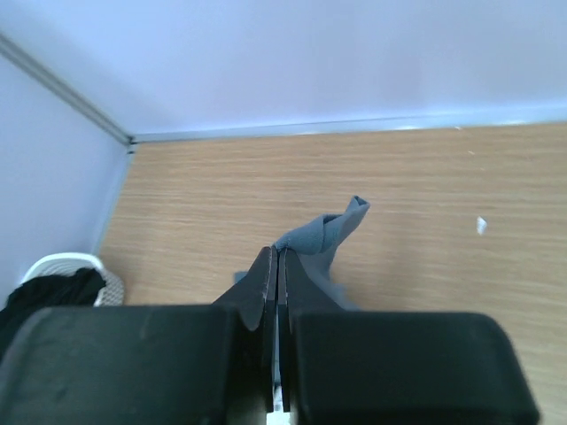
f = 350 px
what depth is the point at (504,146) at
No need to be exact. Answer in a sentence.
=> The scene depth at the point at (504,146) is 0.58 m.
Kindly provide the distance between the point at (458,185) and the point at (376,170). No need to be exact. Answer in a sentence.
=> A string stretched from the point at (458,185) to the point at (376,170) would measure 0.14 m.
hey which is further back, the point at (186,199) or the point at (458,185)
Answer in a sentence.
=> When the point at (186,199) and the point at (458,185) are compared by camera distance, the farther is the point at (186,199).
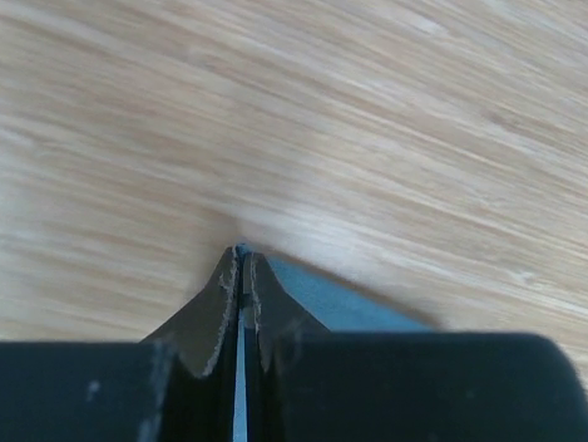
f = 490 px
what depth is the point at (312,68) at
No need to be exact. Answer in a sentence.
=> The scene depth at the point at (312,68) is 0.15 m.
Kindly provide the distance between the point at (464,199) and the point at (260,290). No need to be exact. Answer in a sentence.
=> A string stretched from the point at (464,199) to the point at (260,290) would measure 0.10 m.
hey which is further back, the point at (305,182) or the point at (492,312)
Answer in a sentence.
=> When the point at (305,182) and the point at (492,312) are compared by camera distance, the farther is the point at (492,312).
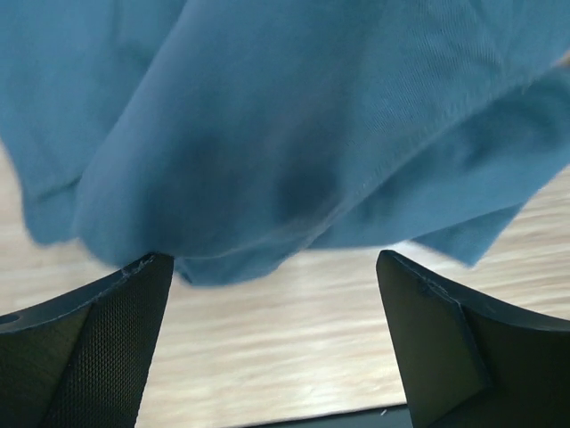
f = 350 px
what depth is the point at (364,267) at
No need to be exact. Answer in a sentence.
=> The scene depth at the point at (364,267) is 0.23 m.
Kindly provide the distance between the point at (147,245) and the point at (364,267). No need to be exact. Answer in a sentence.
=> A string stretched from the point at (147,245) to the point at (364,267) would measure 0.14 m.
hey which is further back, the point at (535,101) or the point at (147,245)
Answer in a sentence.
=> When the point at (535,101) and the point at (147,245) are compared by camera distance, the farther is the point at (535,101).
